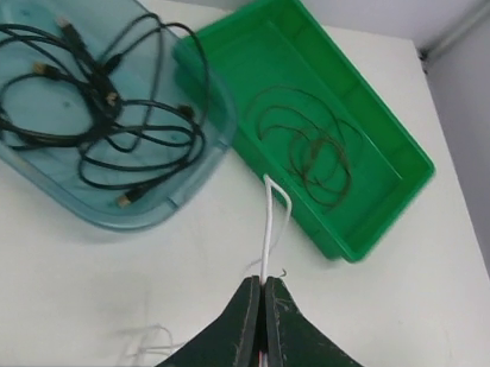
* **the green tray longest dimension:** 15 inches
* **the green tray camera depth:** 29 inches
